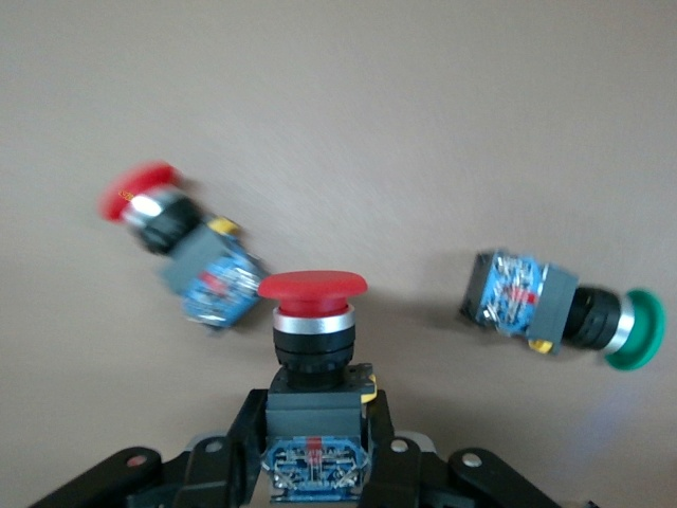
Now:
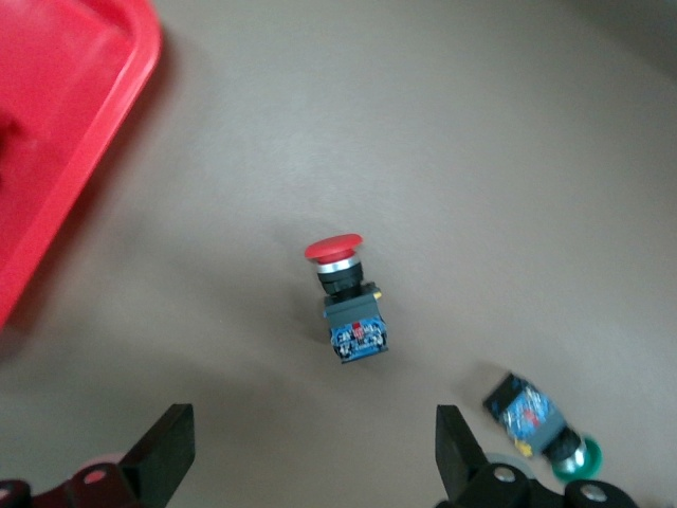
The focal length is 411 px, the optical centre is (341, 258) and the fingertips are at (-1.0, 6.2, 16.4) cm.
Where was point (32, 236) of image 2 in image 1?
out of view
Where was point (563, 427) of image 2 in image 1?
[574, 287]
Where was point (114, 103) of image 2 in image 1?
out of view
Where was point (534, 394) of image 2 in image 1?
[511, 261]
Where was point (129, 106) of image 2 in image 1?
out of view
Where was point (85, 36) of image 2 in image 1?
out of view
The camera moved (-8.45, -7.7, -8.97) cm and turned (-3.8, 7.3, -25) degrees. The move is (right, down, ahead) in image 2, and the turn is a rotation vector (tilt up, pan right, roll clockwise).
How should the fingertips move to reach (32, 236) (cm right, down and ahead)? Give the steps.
Same point in image 1: out of view, so can't triangulate
Depth by eye ≈ 23.7 cm
Right of the camera ≈ -18.1 cm
Down from the camera ≈ -1.3 cm
From the fingertips = (right, down, depth) - fingertips = (-18.1, -1.3, 23.7) - (-1.0, 6.2, 16.4) = (-17.1, -7.5, 7.3) cm
Between the fingers? no
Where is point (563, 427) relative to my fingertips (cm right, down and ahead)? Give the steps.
Same point in image 1: (574, 287)
Lens distortion: small
Corrected for the turn = (574, 287) rotated by (3.8, -7.3, 25) degrees = (483, 338)
Parallax in y = 338 - 427 = -89 px
Pixels from centre = 338 - 258 = 80 px
Depth = (focal length × move down - pixels from centre × move ahead) / parallax = (411 × (-7.7) - 80 × (-8.97)) / (-89) = (-3164.7 - (-717.6)) / (-89) = -2447.1 / (-89) = 27.5 cm
Right of the camera ≈ 15.0 cm
Down from the camera ≈ 11.4 cm
From the fingertips = (right, down, depth) - fingertips = (15.0, 11.4, 27.5) - (-1.0, 6.2, 16.4) = (16.0, 5.2, 11.1) cm
Between the fingers? no
